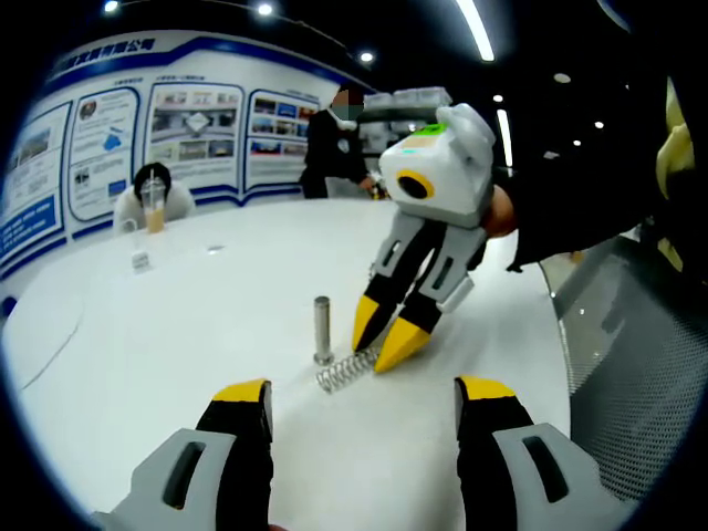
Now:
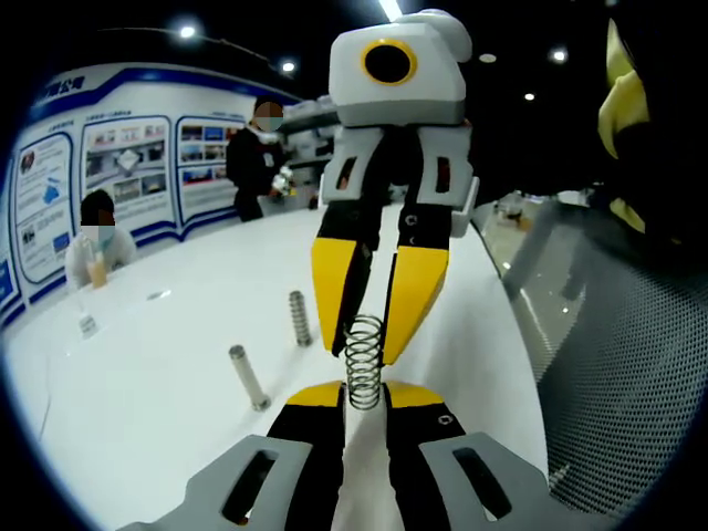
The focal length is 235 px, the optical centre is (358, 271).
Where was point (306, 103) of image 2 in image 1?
[382, 95]
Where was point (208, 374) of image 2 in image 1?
[268, 327]
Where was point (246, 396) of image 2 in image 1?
[306, 353]
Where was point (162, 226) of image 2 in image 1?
[223, 189]
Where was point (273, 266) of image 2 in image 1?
[340, 243]
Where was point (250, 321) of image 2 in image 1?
[316, 287]
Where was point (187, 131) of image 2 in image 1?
[260, 104]
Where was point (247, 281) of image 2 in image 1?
[313, 252]
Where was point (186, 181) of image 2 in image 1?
[254, 151]
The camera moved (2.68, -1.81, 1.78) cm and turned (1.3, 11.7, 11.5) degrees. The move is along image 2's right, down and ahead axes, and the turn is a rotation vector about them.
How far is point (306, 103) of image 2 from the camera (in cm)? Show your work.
In image 1: (382, 95)
Lens distortion: too large to triangulate
Depth ~ 234.7 cm
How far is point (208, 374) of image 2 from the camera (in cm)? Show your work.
In image 1: (268, 327)
Lens distortion: too large to triangulate
Depth ~ 17.9 cm
